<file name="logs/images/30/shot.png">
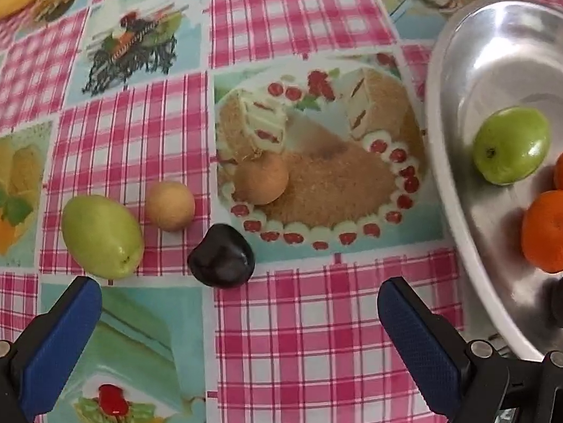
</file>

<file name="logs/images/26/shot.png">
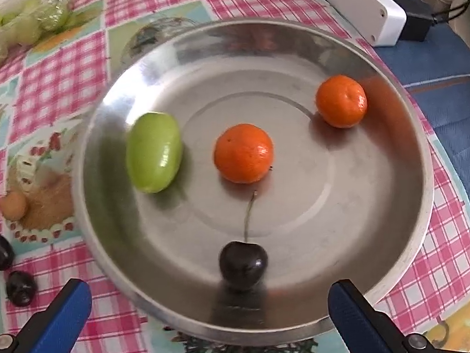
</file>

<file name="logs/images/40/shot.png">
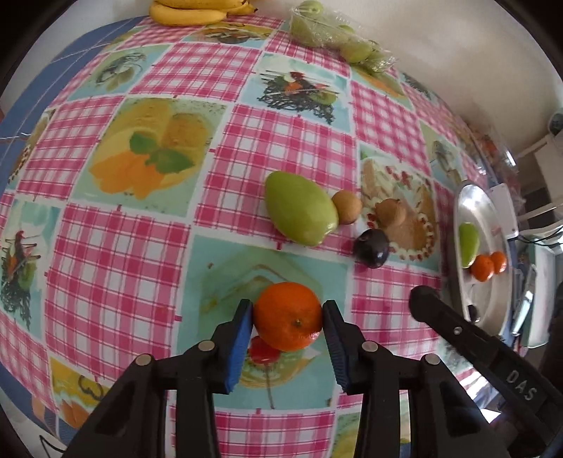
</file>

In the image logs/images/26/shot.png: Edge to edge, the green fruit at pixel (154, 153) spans 3.6 centimetres.
